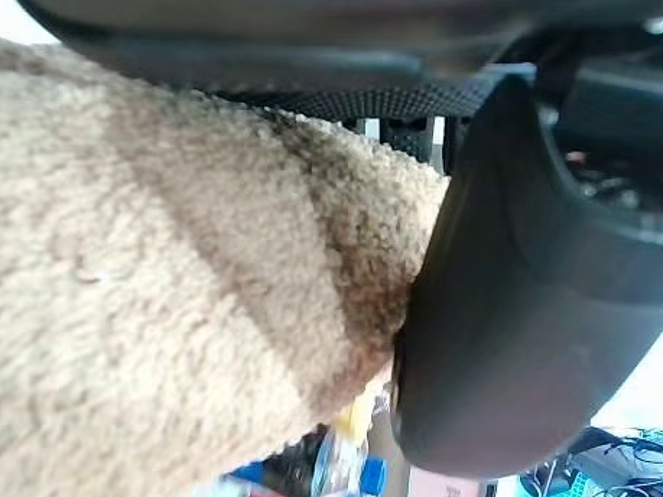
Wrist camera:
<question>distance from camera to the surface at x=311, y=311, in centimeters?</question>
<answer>7.6 centimeters from the camera.</answer>
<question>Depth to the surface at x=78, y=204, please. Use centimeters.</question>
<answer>About 7.7 centimeters from the camera.</answer>
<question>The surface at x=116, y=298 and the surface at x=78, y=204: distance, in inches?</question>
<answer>roughly 0.7 inches</answer>
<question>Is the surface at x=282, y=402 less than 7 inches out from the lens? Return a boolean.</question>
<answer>true</answer>
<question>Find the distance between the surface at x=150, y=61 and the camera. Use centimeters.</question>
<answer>Close to 6.1 centimeters.</answer>
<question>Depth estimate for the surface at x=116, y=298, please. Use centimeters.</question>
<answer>Looks like 7.3 centimeters.</answer>
